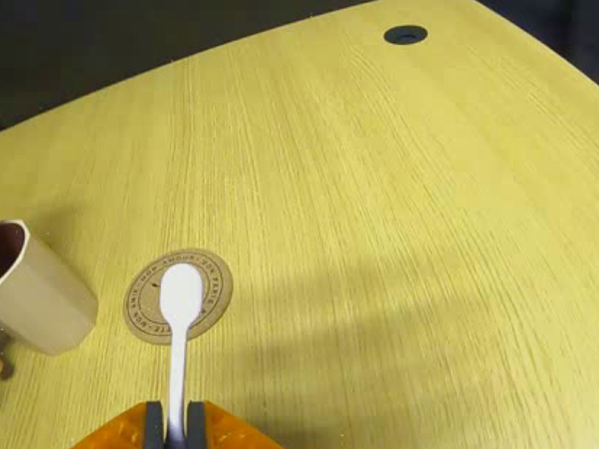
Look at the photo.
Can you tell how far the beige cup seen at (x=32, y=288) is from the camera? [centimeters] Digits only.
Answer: 28.2
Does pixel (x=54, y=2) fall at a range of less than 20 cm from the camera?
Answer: Nope
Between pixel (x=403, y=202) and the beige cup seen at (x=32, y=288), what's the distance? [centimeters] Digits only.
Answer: 28.1
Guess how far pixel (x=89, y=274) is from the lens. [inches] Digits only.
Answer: 15.1
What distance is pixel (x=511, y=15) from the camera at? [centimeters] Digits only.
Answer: 60.5
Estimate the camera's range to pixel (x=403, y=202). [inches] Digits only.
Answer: 13.7
